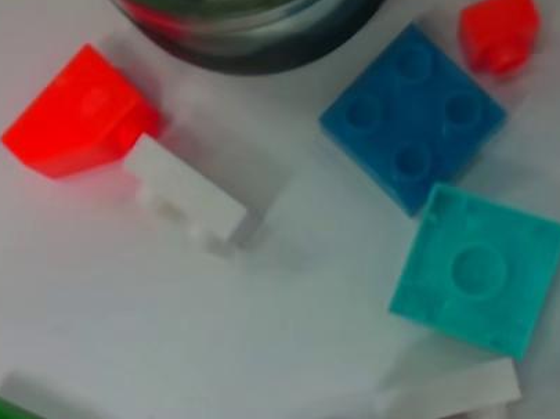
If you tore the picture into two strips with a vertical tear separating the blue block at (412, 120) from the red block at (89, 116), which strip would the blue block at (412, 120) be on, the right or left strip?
right

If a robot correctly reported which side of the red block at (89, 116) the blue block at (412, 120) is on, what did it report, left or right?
right

